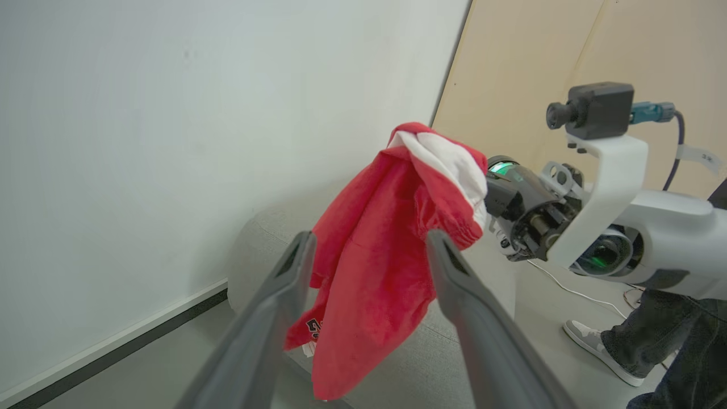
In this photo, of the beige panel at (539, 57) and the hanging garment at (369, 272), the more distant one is the beige panel.
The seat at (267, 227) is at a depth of 567 mm.
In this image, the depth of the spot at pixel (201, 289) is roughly 699 mm.
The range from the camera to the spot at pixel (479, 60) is 1447 mm.
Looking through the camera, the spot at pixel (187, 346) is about 639 mm away.
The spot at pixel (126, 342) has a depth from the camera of 564 mm.
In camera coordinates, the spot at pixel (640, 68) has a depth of 1159 mm.
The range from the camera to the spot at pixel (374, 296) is 178 mm.
